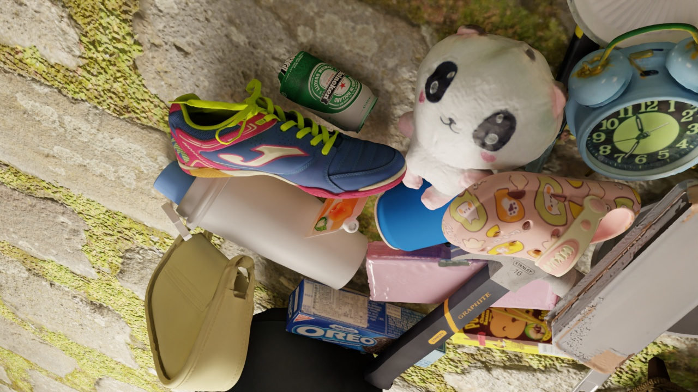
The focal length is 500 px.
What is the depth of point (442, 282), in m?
0.598
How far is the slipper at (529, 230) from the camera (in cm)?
44.6
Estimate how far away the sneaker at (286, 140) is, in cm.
48.6
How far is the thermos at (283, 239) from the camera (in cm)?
63.1
